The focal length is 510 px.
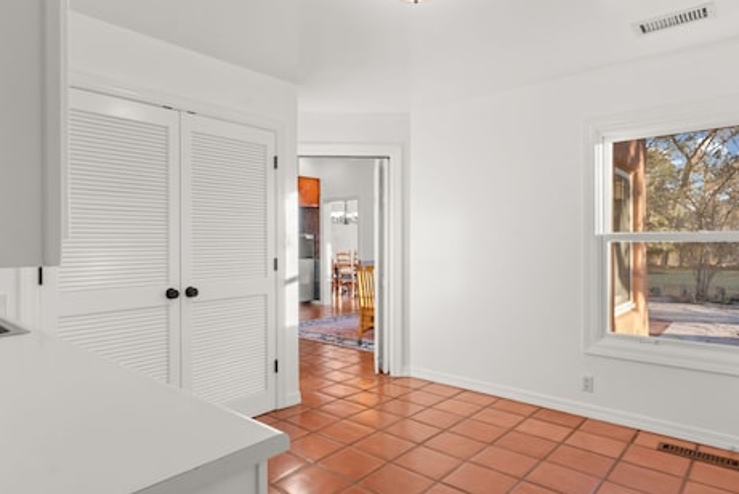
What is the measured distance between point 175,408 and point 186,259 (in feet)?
6.83

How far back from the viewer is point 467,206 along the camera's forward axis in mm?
4125

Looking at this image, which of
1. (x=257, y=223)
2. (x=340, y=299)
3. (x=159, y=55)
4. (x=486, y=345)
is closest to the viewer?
(x=159, y=55)

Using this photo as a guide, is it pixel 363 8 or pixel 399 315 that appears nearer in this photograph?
pixel 363 8

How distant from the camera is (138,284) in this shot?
2.75m

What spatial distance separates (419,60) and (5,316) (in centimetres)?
266

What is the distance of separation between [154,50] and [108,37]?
26cm

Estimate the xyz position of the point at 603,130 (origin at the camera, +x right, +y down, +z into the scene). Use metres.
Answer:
(1.51, -0.76, 3.47)

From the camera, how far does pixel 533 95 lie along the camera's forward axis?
3.75 metres

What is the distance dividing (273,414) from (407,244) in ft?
6.07

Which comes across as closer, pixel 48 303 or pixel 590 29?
pixel 48 303

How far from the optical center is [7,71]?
0.41m

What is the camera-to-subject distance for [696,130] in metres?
3.22

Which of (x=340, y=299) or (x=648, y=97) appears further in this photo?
(x=340, y=299)

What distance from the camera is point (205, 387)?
308 centimetres

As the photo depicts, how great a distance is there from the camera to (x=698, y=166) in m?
3.25

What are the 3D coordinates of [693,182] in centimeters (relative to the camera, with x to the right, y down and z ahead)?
(194, -39, 326)

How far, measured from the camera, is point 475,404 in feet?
12.3

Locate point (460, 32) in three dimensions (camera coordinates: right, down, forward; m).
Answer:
(0.49, -1.16, 2.83)

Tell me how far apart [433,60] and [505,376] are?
2321 millimetres

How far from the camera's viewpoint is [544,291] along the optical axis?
3.71 meters

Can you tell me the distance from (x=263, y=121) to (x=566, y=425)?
2793mm

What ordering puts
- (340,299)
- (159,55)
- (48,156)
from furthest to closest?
(340,299), (159,55), (48,156)
